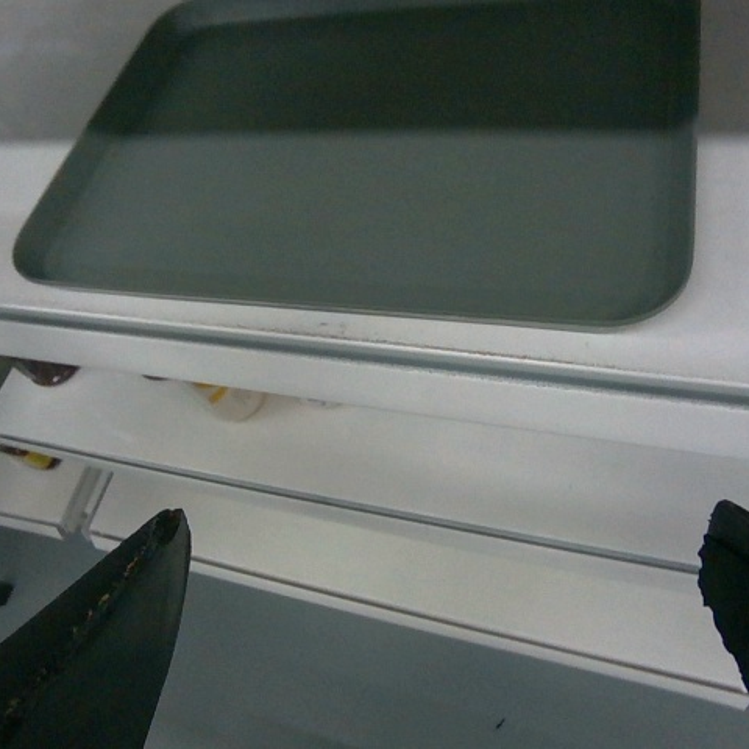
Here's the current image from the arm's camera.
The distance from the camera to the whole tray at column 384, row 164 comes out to 0.339m.
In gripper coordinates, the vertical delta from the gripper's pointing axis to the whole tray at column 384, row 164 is 0.004m up.
